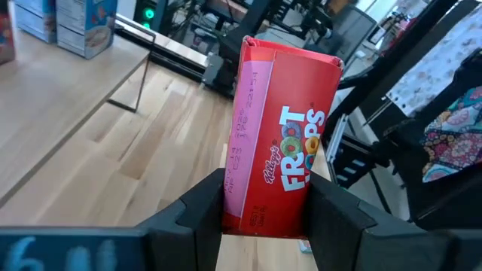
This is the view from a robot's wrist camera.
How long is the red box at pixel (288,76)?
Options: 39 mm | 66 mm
66 mm
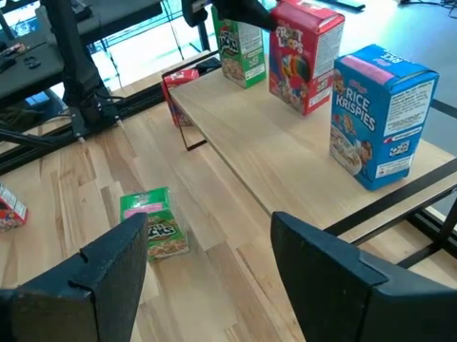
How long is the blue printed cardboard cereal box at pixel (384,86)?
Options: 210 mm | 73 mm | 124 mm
124 mm
